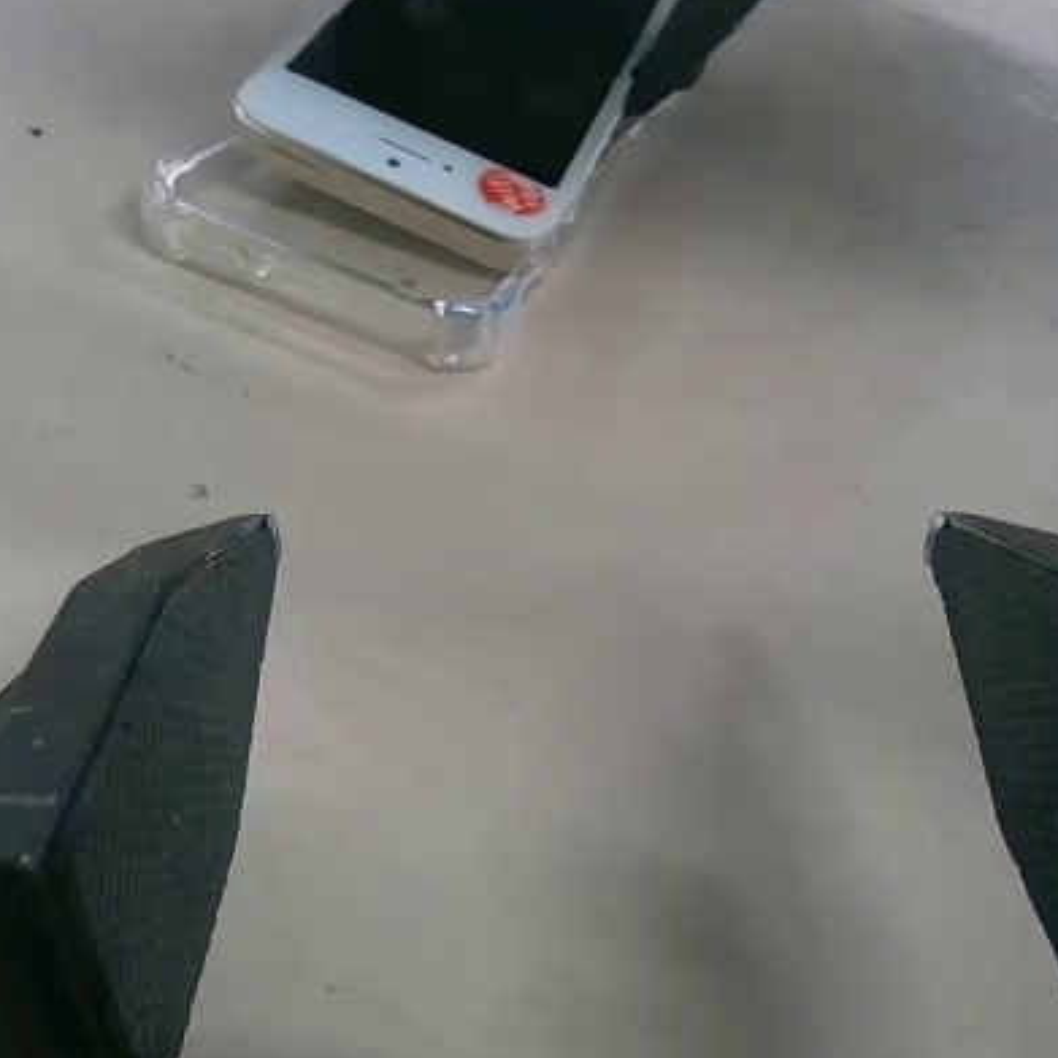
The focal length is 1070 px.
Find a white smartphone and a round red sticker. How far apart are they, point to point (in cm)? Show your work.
White smartphone: pixel (450, 101), depth ≈ 17.3 cm
Round red sticker: pixel (504, 193), depth ≈ 16.2 cm
Gap across the image ≈ 2.0 cm
Depth gap = 17.3 - 16.2 = 1.1 cm
Straight-line distance = sqrt(gap across the image^2 + depth gap^2) = sqrt(2.0^2 + 1.1^2) = 2.3 cm
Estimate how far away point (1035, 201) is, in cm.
22.5
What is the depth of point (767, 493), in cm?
15.0
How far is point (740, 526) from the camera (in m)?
0.144
